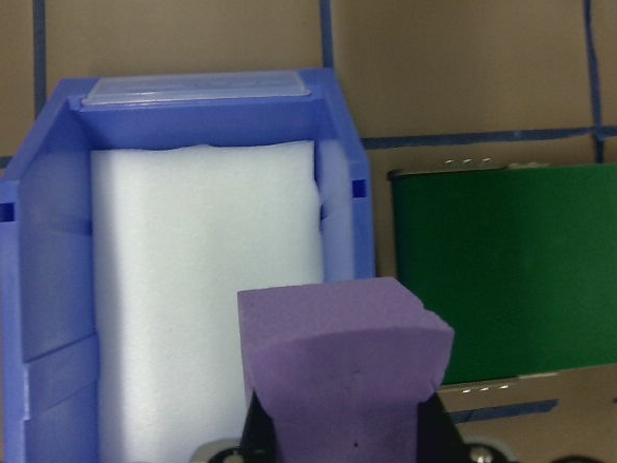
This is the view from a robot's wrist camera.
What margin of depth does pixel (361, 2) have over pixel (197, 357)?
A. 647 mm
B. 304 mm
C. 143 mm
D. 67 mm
D
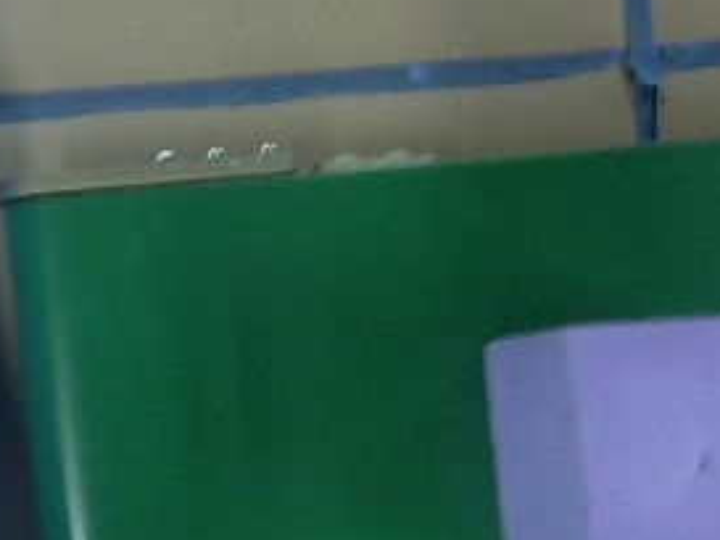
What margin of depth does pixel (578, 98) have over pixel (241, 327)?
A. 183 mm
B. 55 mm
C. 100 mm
C
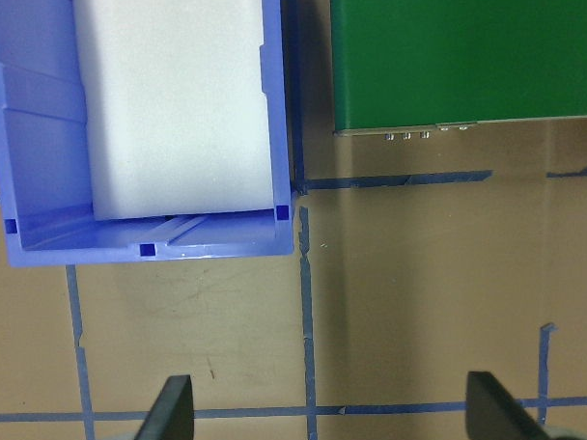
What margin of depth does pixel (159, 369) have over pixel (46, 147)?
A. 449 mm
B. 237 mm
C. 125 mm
C
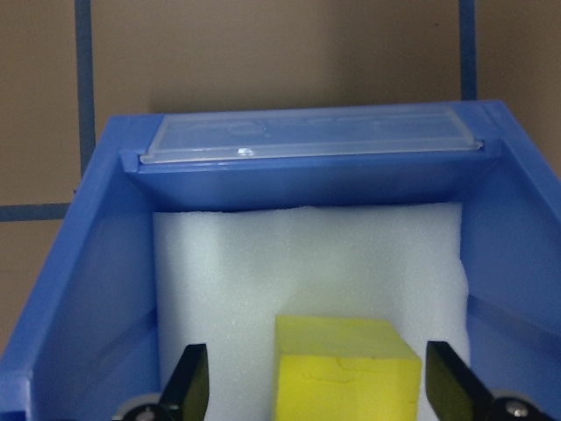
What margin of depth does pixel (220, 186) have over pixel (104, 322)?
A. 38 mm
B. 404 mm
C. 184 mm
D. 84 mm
A
